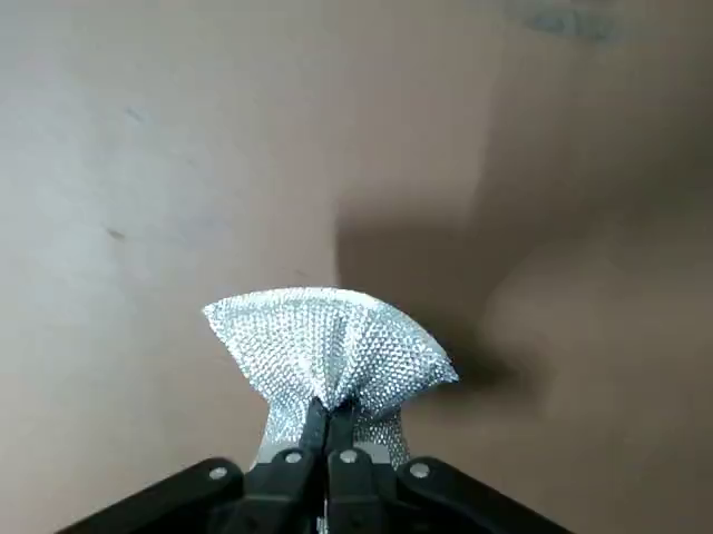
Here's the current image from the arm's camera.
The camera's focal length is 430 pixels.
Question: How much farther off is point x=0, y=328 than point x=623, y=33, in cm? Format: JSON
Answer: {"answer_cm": 8.5}

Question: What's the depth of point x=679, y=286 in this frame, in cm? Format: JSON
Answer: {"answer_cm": 18.3}

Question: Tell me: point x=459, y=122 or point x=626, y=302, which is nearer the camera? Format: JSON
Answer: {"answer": "point x=459, y=122"}

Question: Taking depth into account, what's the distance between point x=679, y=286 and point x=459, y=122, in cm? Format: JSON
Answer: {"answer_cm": 11.9}

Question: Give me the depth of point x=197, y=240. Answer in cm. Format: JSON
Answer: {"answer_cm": 19.4}

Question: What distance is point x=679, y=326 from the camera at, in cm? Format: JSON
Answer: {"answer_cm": 19.1}

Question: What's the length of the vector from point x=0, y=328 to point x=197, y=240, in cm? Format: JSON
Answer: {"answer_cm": 13.2}

